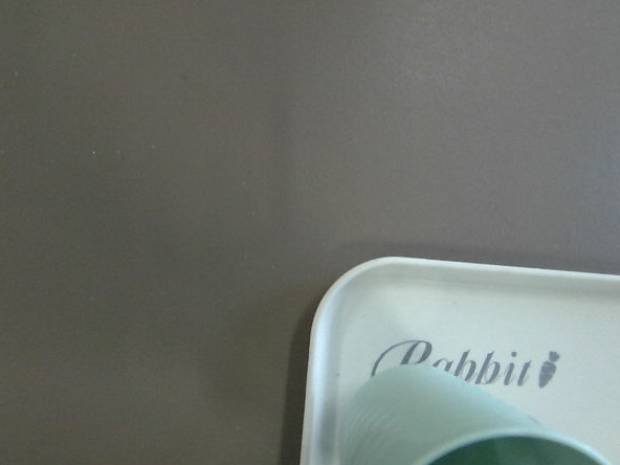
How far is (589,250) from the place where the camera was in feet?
0.749

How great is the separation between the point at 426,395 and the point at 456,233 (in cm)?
7.2

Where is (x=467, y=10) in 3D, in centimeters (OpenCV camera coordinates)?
(7.2, -10.1, 22.2)

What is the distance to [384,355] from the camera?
208 mm

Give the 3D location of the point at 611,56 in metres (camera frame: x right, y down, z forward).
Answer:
(0.146, -0.085, 0.235)

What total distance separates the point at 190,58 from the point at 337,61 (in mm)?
62

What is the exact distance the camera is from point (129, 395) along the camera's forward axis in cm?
19.2

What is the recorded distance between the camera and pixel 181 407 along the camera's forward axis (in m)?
0.195

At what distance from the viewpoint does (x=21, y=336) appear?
187mm

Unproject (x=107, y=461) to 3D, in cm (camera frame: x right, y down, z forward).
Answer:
(-7.9, 9.0, 19.0)

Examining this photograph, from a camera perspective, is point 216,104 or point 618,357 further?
point 618,357

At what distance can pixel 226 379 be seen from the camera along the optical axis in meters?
0.198

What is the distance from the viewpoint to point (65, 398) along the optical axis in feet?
0.618

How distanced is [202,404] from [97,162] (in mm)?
105

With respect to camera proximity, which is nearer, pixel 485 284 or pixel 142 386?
pixel 142 386

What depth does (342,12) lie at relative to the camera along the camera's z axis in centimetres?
21.3

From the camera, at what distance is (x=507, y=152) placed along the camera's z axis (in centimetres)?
22.4

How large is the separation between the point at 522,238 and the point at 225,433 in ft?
0.511

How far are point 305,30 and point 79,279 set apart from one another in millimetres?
138

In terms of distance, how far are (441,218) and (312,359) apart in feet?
0.276

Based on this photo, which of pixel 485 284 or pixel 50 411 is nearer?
pixel 50 411
